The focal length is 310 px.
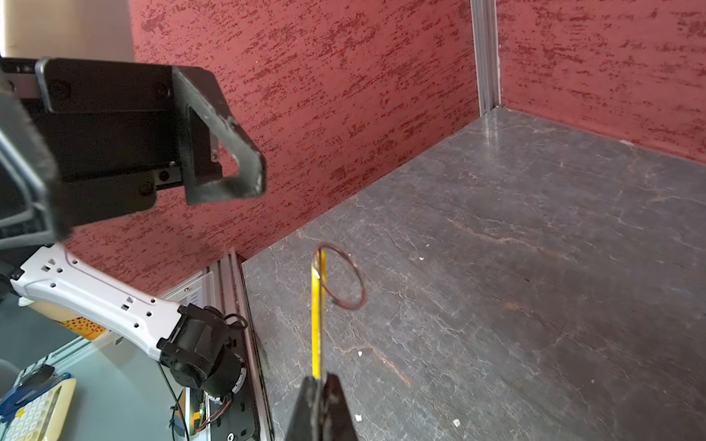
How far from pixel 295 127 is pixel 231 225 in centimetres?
25.8

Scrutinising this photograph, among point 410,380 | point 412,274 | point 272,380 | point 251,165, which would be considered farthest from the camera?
point 412,274

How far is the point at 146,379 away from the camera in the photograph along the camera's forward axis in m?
0.546

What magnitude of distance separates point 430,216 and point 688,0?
415 millimetres

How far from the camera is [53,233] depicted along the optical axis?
74 mm

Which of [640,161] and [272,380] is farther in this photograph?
[640,161]

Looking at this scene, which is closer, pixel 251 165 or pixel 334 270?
pixel 251 165

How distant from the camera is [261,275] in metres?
0.650

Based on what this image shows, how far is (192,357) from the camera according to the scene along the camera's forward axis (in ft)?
1.251

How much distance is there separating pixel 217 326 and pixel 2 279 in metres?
0.252

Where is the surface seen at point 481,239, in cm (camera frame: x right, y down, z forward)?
(20.5, 2.8, 54.6)

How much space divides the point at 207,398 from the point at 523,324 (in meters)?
0.461

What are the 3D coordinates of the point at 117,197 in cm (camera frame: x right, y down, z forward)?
(-11.4, -1.0, 14.0)

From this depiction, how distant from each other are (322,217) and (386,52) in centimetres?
35.9

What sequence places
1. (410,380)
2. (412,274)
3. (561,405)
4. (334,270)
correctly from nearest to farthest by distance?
(561,405) → (410,380) → (412,274) → (334,270)

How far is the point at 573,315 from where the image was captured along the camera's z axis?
422 mm

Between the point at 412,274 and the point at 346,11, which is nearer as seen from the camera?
the point at 412,274

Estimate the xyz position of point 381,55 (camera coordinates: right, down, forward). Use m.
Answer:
(0.056, -0.327, 0.676)

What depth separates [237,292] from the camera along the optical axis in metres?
0.632

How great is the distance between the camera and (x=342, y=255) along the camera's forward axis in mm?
601

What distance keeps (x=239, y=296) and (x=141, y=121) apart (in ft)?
1.727

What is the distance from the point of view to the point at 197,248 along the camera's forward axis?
69.6cm

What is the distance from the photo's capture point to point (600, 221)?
0.504 m
